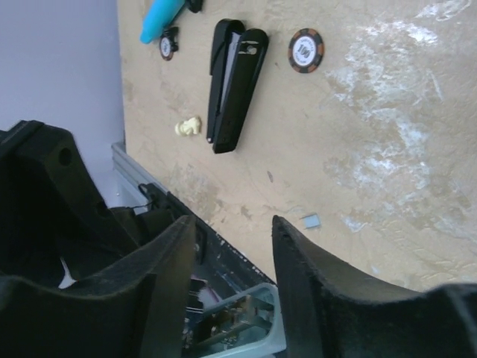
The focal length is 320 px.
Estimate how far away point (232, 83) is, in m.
0.356
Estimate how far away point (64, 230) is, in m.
0.149
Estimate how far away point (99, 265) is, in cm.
16.1
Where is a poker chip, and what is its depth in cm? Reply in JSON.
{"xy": [305, 50], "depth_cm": 30.2}
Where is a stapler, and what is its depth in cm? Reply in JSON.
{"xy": [240, 44], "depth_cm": 32.8}
